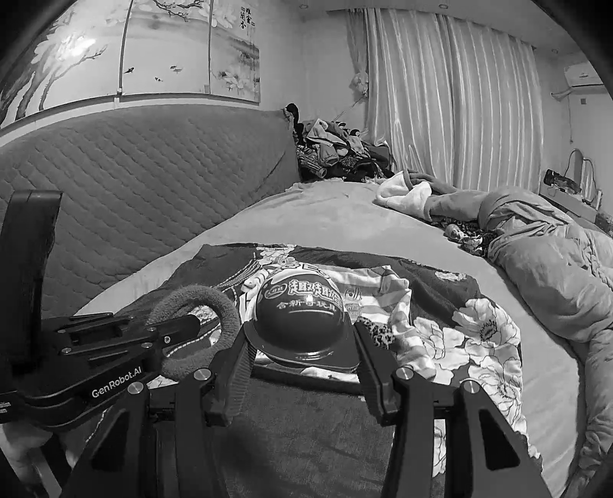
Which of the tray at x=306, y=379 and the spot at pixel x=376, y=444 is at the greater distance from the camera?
the tray at x=306, y=379
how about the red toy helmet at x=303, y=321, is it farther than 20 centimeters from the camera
no
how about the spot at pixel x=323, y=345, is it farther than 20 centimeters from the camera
no
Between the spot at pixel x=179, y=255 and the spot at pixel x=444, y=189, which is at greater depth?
the spot at pixel x=444, y=189
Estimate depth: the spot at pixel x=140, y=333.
roughly 11.6 centimeters
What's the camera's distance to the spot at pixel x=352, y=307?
roughly 41.1 centimeters
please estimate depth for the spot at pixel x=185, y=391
roughly 6.3 centimeters
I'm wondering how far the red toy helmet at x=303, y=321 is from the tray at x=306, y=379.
roughly 24.5 centimeters
